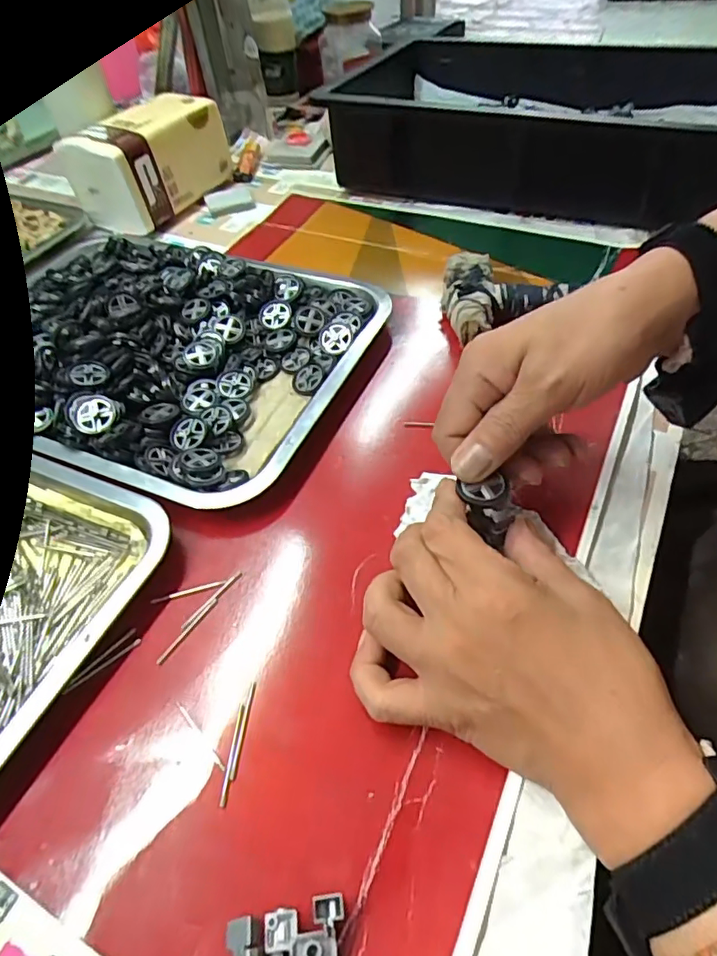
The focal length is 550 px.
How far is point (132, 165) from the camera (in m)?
0.54
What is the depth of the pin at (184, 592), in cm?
32.1
